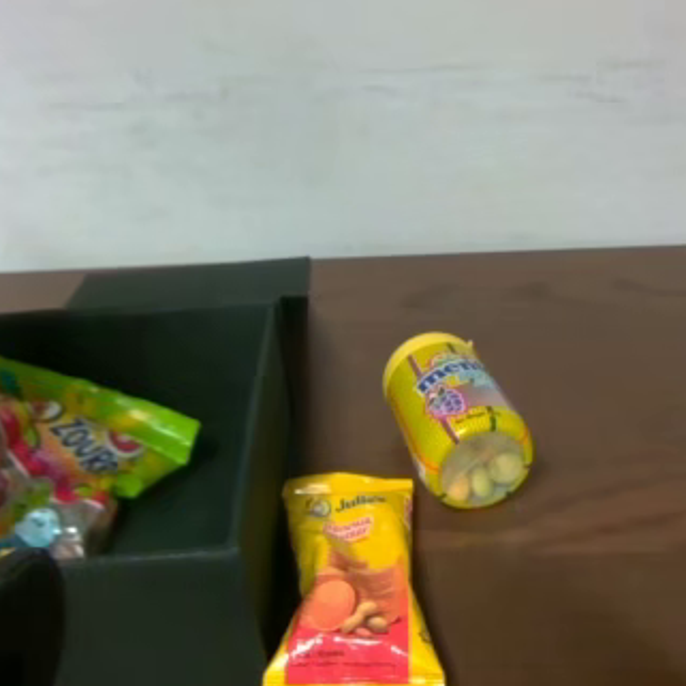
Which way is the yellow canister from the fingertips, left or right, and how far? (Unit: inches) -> right by 1.4 inches
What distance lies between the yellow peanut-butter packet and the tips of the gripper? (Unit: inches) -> roughly 6.8 inches
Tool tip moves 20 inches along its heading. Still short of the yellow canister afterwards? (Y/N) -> N
